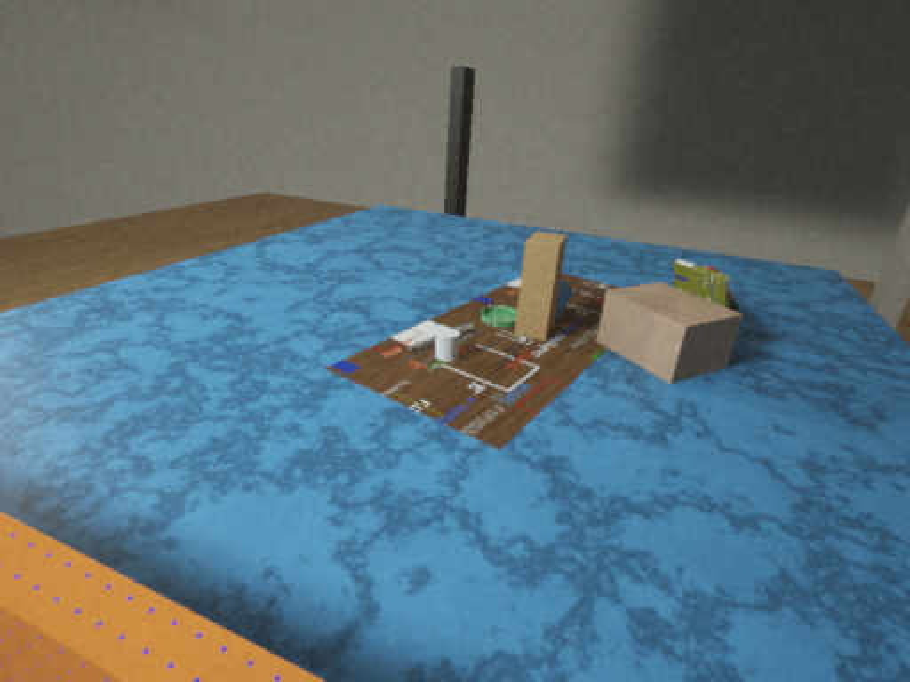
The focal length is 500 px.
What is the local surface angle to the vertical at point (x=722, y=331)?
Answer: 0°.
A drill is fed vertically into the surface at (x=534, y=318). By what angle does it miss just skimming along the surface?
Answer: 0°.
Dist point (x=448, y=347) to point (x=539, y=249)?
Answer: 14.6 cm.
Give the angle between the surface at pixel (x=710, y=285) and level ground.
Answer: 68°.
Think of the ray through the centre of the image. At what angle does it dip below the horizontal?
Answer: 25°.
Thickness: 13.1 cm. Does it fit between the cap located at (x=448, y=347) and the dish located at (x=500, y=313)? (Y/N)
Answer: N.
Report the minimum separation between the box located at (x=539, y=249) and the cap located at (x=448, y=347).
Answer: 9.0 cm.
